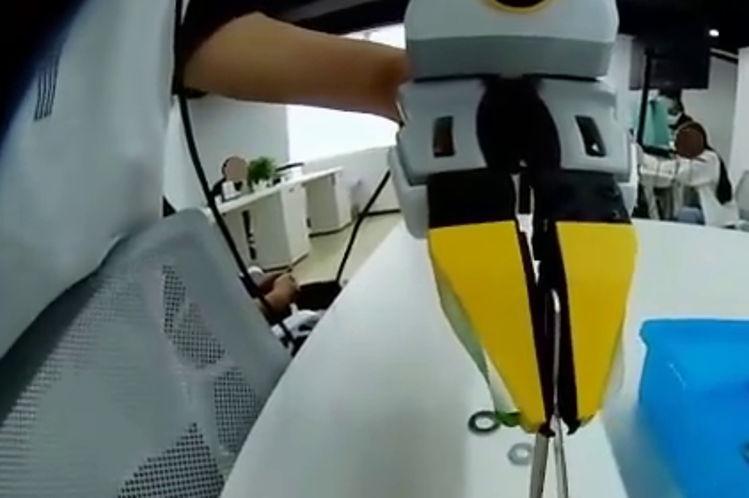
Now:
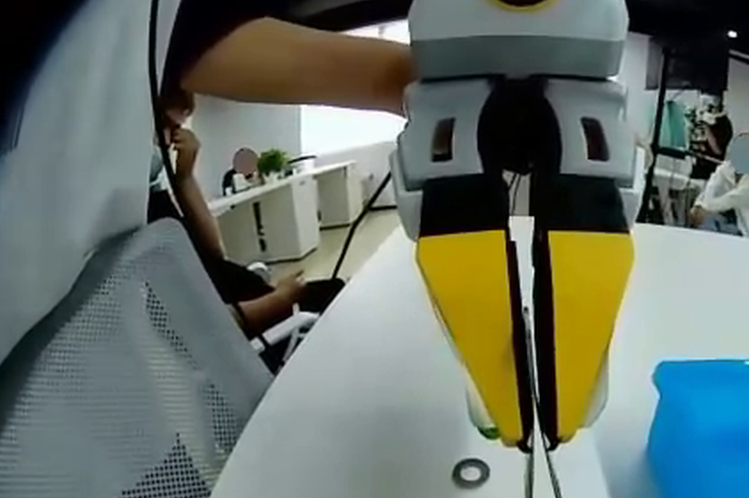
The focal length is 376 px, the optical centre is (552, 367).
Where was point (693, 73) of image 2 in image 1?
[675, 73]
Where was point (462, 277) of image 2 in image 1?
moved
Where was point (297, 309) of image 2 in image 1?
[295, 308]
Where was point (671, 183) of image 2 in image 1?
[656, 181]
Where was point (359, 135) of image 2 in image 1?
[345, 142]
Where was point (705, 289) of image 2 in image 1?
[689, 274]
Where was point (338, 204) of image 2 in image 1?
[327, 211]
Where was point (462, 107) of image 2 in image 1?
moved
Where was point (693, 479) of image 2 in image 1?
[681, 413]
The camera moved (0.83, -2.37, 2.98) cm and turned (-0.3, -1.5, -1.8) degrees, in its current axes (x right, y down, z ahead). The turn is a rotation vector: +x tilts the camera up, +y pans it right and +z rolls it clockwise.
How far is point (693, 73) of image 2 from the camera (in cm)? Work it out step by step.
Same point in image 1: (675, 73)
Lens distortion: too large to triangulate
Depth by eye ≈ 125.3 cm
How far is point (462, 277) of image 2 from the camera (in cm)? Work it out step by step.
Same point in image 1: it moved, so can't triangulate
Depth by eye ≈ 7.8 cm
